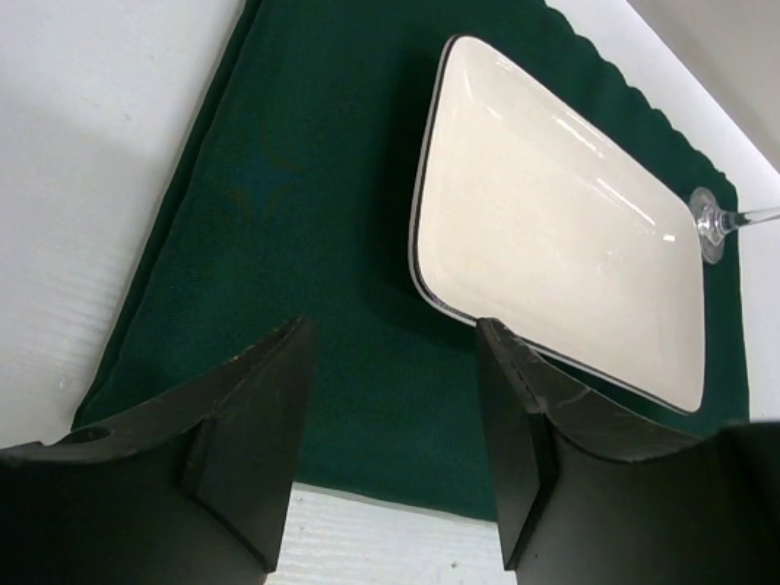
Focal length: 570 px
<question>What's the left-right separation from the fingertips to the plate @ (567, 231)? No need to be exact. Tell me briefly.</question>
<answer>To line the gripper up with the plate @ (567, 231), it needs to move 9 centimeters right.</answer>
<question>What's the depth of the plate @ (567, 231) in this frame? No need to be exact. Tell me briefly.</question>
<answer>The plate @ (567, 231) is at a depth of 34 centimeters.</answer>
